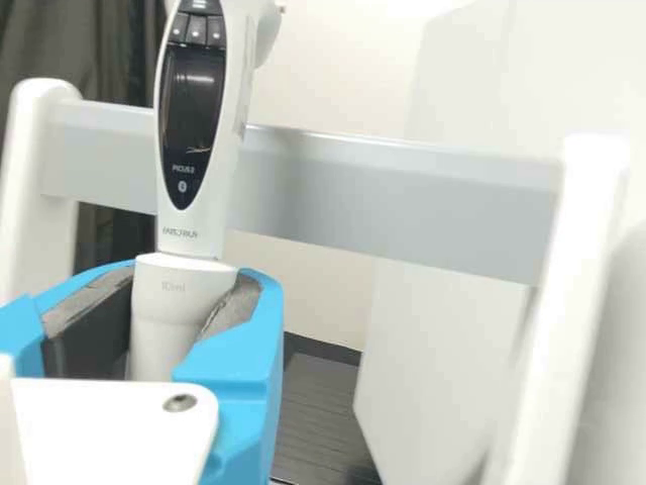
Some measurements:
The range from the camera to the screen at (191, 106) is 109 mm.
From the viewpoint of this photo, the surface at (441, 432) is 337 mm away.
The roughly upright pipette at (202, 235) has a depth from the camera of 116 mm.
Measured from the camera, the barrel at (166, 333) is 113 mm away.
